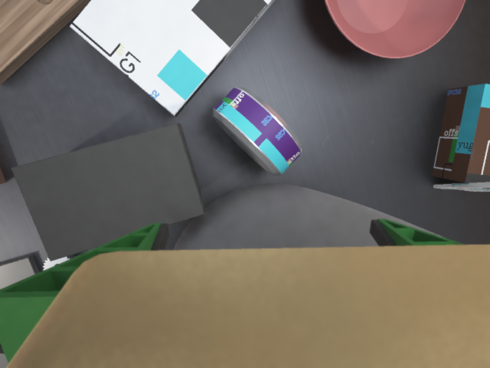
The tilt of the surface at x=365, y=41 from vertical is 40°.
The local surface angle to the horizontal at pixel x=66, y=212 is 0°.
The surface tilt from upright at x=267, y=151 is 76°.
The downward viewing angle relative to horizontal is 77°.
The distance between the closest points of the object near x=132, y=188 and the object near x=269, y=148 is 30mm.
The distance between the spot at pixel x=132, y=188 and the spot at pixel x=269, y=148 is 109mm.
